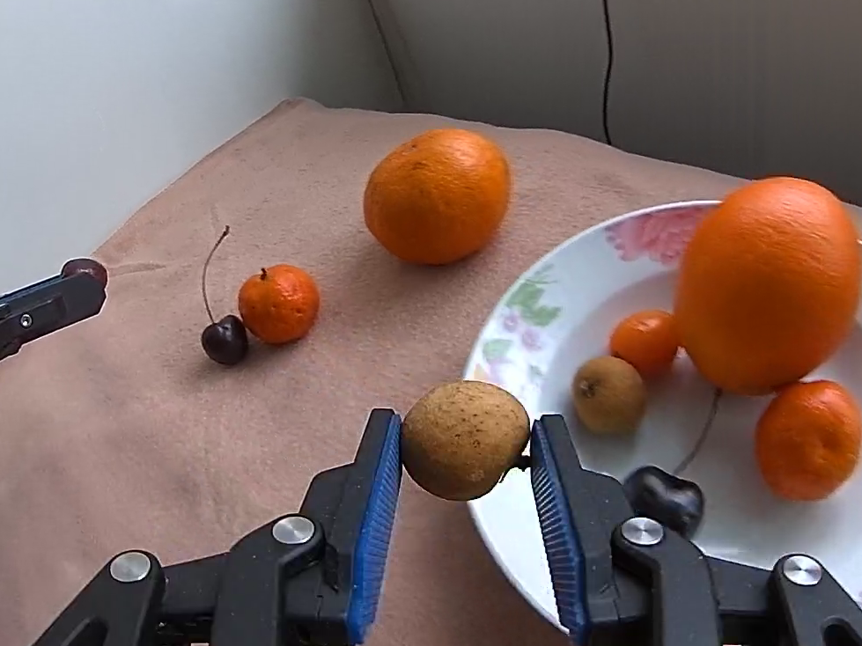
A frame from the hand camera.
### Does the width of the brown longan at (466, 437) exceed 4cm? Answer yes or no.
no

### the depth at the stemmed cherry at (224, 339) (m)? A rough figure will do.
about 0.25m

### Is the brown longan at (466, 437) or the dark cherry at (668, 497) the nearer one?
the brown longan

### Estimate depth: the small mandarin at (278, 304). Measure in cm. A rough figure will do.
about 24cm

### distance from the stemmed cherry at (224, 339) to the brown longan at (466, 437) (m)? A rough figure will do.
about 0.18m

